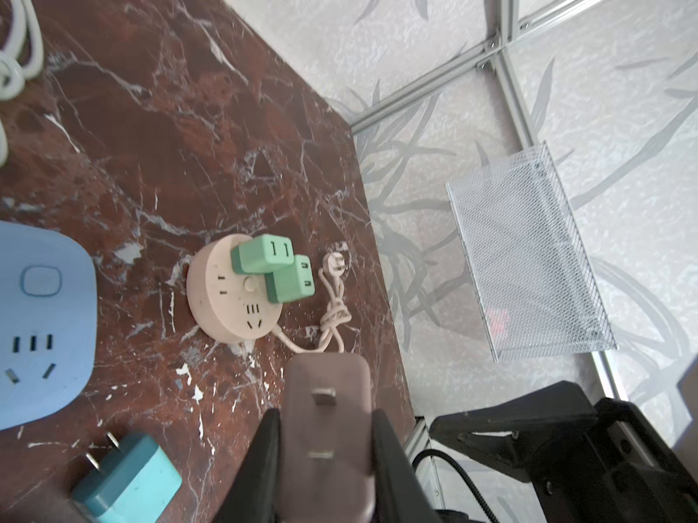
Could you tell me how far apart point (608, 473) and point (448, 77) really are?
76.3 centimetres
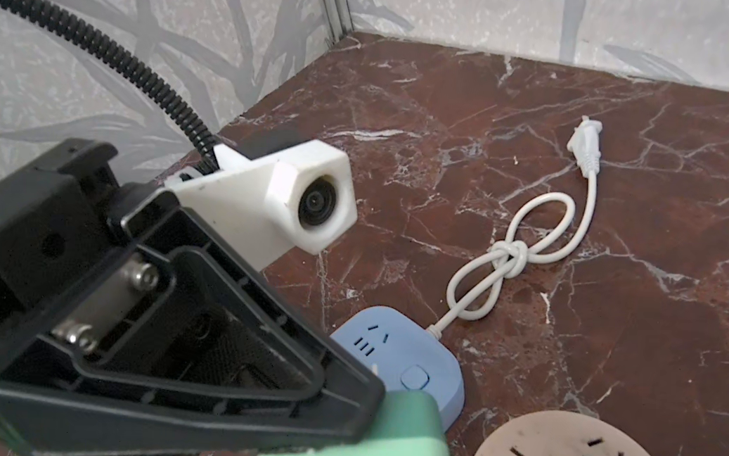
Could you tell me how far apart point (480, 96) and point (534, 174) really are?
15.1 centimetres
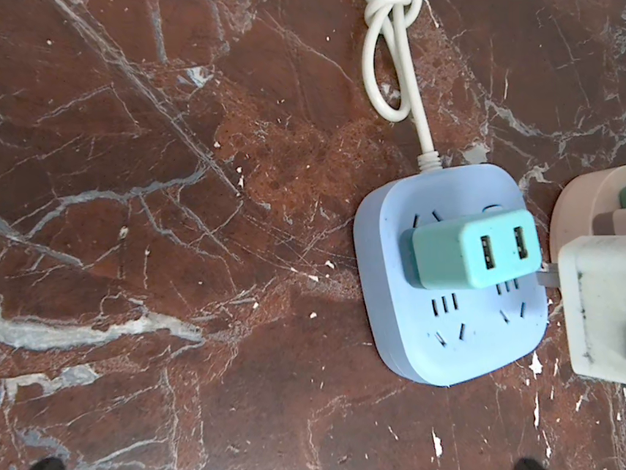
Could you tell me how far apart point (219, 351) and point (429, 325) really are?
10.0 centimetres
